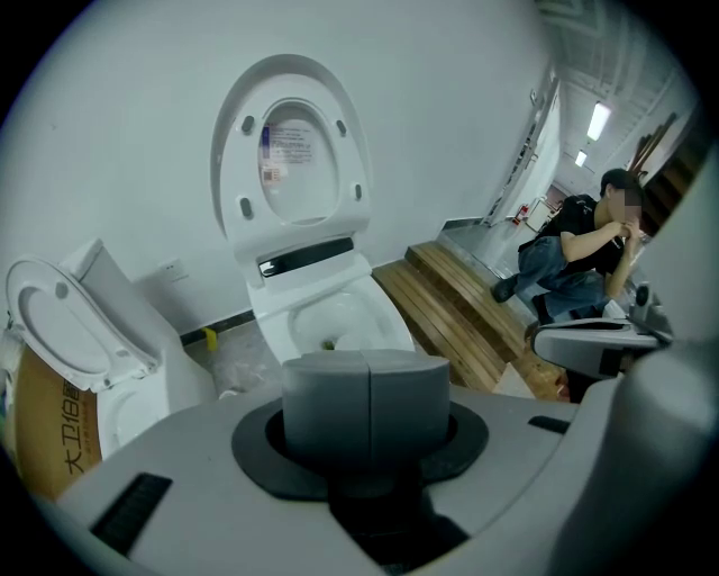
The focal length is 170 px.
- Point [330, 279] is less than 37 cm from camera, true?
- Nope.
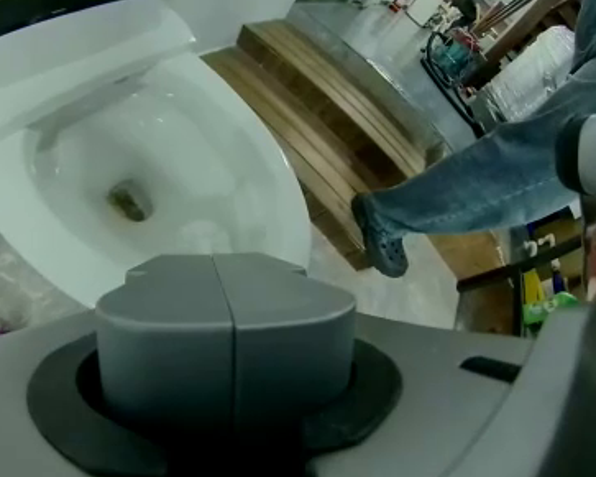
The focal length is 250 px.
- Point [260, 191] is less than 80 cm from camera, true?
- Yep.
